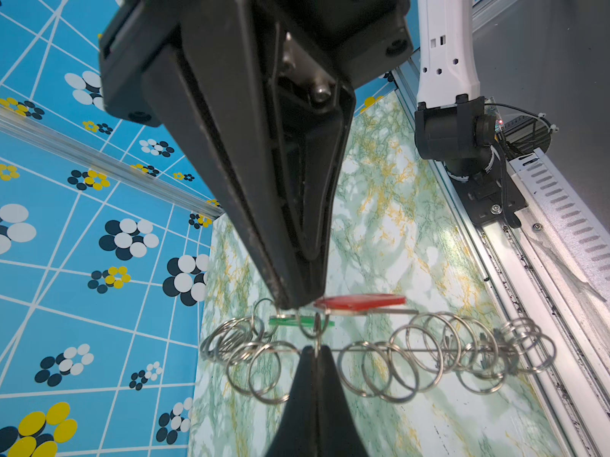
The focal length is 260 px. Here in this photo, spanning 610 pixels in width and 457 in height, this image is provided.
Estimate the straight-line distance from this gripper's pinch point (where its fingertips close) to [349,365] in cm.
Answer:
38.8

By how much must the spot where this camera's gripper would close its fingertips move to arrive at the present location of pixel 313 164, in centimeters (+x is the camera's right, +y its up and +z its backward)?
(0.1, 6.9, -0.5)

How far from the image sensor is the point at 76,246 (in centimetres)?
63.1

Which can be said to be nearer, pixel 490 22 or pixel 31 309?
pixel 490 22

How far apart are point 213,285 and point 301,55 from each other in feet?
2.609

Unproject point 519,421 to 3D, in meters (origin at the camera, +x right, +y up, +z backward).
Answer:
(0.241, -0.202, -0.291)

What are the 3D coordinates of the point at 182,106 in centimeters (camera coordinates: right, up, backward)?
(-3.5, 3.3, -7.3)

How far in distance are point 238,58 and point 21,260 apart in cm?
76.0

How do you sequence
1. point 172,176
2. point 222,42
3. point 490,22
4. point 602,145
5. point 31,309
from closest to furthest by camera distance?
point 222,42 < point 602,145 < point 490,22 < point 31,309 < point 172,176

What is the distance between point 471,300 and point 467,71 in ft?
0.900

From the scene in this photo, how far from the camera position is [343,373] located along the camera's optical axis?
0.441 meters

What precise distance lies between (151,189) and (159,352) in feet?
1.445

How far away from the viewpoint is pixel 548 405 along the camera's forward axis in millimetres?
280

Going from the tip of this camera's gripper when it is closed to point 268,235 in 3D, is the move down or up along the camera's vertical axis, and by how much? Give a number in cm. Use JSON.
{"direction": "up", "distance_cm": 4.3}

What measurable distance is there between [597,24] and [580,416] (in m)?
0.495

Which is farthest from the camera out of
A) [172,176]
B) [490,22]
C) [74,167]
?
[172,176]

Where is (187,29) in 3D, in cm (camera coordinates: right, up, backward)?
(-3.1, 4.9, -6.5)

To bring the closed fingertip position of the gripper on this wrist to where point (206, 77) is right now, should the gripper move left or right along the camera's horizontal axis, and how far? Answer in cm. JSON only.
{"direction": "left", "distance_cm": 2.9}

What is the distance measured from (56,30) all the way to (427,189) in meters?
0.735

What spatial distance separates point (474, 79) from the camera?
0.275 meters

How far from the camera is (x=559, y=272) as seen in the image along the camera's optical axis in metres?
0.300

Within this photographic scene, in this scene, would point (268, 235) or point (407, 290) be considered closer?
point (268, 235)

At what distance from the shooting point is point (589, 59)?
33.8 cm

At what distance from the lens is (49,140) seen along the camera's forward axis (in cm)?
63.1

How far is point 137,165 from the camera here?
29.94 inches

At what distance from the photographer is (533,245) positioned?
323 mm

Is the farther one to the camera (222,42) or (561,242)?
(561,242)
